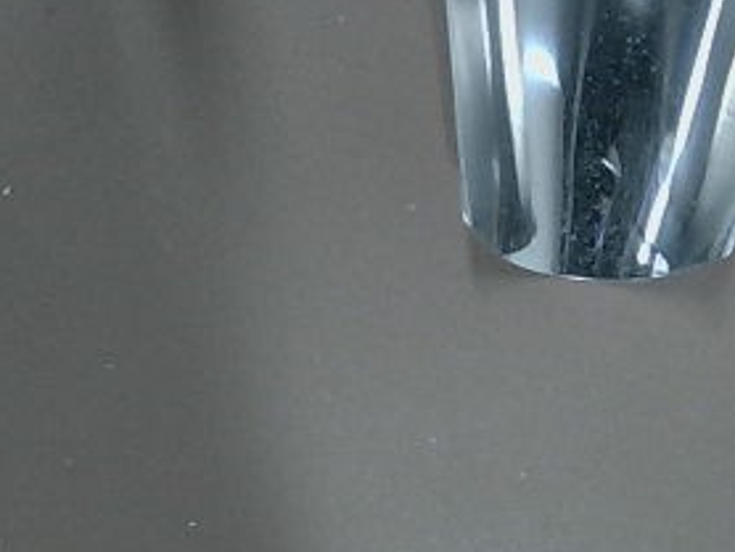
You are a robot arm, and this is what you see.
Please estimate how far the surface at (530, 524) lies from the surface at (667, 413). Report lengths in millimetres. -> 49 millimetres
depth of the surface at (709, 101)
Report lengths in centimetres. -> 30.2 centimetres
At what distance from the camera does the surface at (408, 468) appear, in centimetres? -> 33.9 centimetres
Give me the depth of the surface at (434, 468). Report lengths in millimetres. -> 338 millimetres
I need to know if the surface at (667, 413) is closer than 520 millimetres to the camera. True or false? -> true
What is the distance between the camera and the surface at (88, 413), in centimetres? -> 34.0 centimetres
